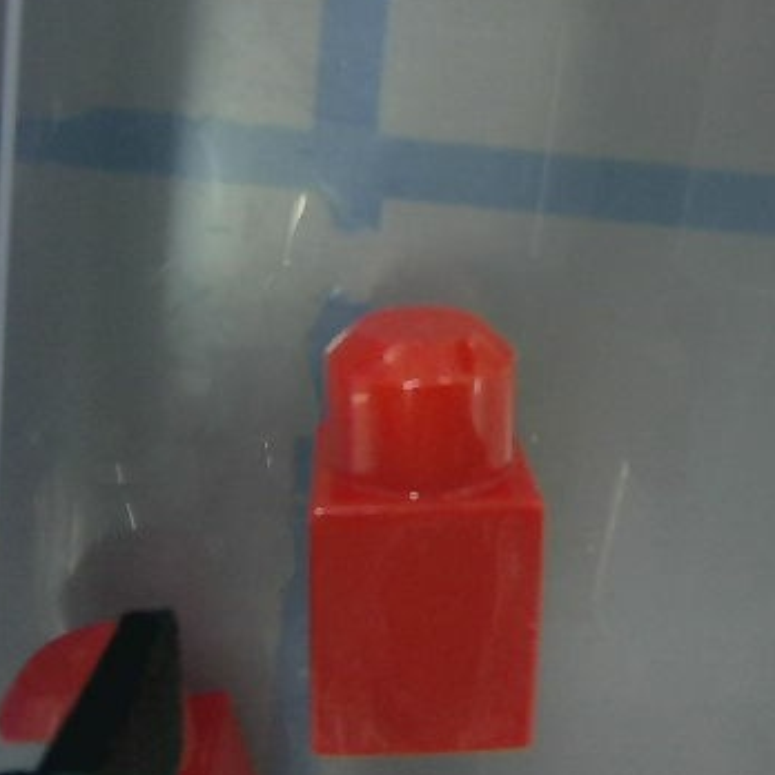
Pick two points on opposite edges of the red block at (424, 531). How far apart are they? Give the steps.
Physical size: about 3.0 cm
Opposite edges: (308, 531), (544, 531)
Size in the image = 544 - 308 = 236 px
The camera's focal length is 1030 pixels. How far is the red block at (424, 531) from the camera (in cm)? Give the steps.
Depth = focal length * physical size / size in the image = 1030 * 3.0 / 236 = 13.1 cm
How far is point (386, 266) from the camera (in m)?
0.162
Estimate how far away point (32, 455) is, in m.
0.166
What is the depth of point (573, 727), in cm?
18.3
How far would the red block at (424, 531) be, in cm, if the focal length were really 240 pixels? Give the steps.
Depth = focal length * physical size / size in the image = 240 * 3.0 / 236 = 3.1 cm
